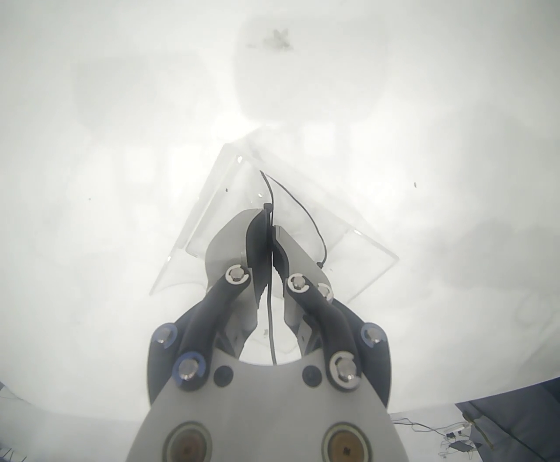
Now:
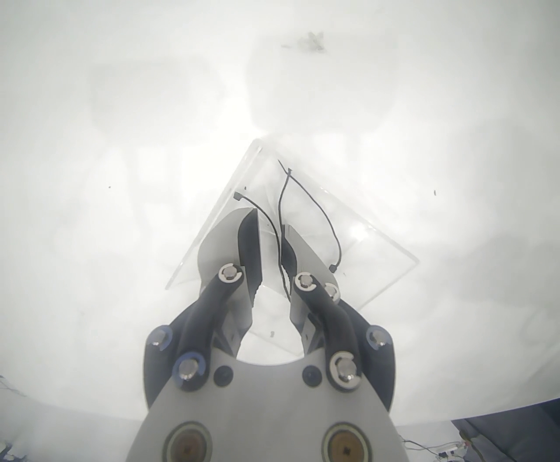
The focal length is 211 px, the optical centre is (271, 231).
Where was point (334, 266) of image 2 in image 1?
[321, 263]
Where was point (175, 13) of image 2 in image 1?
[138, 20]
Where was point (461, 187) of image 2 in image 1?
[441, 177]
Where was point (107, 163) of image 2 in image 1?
[87, 175]
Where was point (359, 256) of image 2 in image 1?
[345, 251]
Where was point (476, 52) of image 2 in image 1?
[449, 39]
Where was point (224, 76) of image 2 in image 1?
[194, 80]
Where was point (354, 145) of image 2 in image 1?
[330, 142]
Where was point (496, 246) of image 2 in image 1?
[482, 233]
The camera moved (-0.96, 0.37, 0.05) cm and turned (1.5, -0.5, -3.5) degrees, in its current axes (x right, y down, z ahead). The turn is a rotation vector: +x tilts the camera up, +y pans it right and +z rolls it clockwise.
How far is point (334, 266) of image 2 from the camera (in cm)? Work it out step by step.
Match in image 1: (321, 263)
Lens distortion: small
With the camera's turn undone = (321, 263) rotated by (-1.5, 0.5, 3.5) degrees = (321, 272)
Disparity in x = 321 − 334 = -13 px
Pixels from centre = 321 − 271 = 50 px
Depth = (focal length × move right − pixels from centre × move ahead) / disparity = (211 × (-0.96) − 50 × 0.05) / (-13) = (-202.56 − 2.5) / (-13) = -205.06 / (-13) = 15.8 cm
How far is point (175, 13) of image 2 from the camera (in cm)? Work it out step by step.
Match in image 1: (138, 20)
Lens distortion: too large to triangulate
Depth by eye ≈ 9.2 cm
